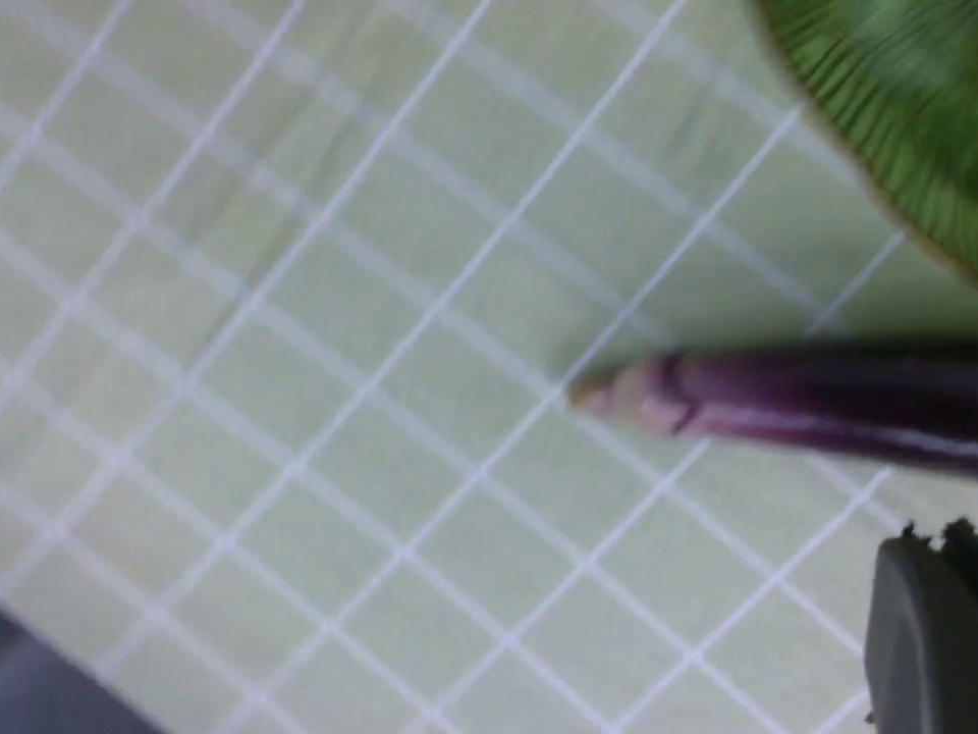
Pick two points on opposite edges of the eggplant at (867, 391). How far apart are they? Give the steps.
Real size ≈ 3.4 cm
Edges: (858, 455), (876, 339)
Size in pixels = sqrt((876 - 858)^2 + (455 - 339)^2) = 117 px
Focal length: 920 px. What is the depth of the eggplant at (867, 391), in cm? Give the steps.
Distance from the camera = focal length * real size / size in pixels = 920 * 3.4 / 117 = 26.7 cm
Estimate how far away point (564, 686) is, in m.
0.319
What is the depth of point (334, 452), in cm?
31.8
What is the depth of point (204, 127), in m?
0.310
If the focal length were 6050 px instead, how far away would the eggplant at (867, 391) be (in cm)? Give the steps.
Distance from the camera = focal length * real size / size in pixels = 6050 * 3.4 / 117 = 175.8 cm
